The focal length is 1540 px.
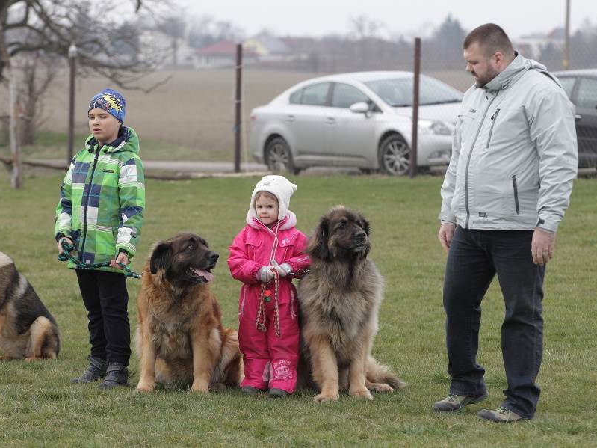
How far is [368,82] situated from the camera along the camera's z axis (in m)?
27.7

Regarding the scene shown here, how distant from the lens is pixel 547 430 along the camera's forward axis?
26.0 ft

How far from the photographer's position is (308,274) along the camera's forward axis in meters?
9.99

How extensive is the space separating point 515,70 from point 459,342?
1.70 metres

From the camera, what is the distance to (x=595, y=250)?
17.5m

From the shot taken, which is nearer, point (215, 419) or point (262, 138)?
point (215, 419)

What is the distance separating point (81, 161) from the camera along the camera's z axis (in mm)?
10324

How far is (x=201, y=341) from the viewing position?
10.0 meters

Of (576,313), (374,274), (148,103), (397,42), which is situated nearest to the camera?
(374,274)

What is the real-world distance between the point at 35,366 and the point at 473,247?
4.15 metres

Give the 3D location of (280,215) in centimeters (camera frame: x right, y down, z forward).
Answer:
(-12, -5, 1011)

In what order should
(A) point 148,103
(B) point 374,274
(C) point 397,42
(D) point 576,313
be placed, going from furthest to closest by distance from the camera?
(A) point 148,103 → (C) point 397,42 → (D) point 576,313 → (B) point 374,274

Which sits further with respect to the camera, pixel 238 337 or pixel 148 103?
pixel 148 103

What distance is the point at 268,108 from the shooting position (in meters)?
29.7

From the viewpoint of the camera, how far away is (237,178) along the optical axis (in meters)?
30.3

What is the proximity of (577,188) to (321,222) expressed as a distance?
13743mm

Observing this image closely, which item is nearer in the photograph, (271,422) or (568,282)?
(271,422)

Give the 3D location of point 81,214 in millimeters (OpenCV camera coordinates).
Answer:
(-1434, -64, 10191)

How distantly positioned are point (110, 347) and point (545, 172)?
3.94m

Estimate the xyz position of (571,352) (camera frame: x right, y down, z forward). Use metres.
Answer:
(1.97, 0.93, 11.16)

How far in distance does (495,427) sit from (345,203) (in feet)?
52.9

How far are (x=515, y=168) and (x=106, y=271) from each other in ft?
11.2

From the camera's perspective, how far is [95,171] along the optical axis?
10.2 meters
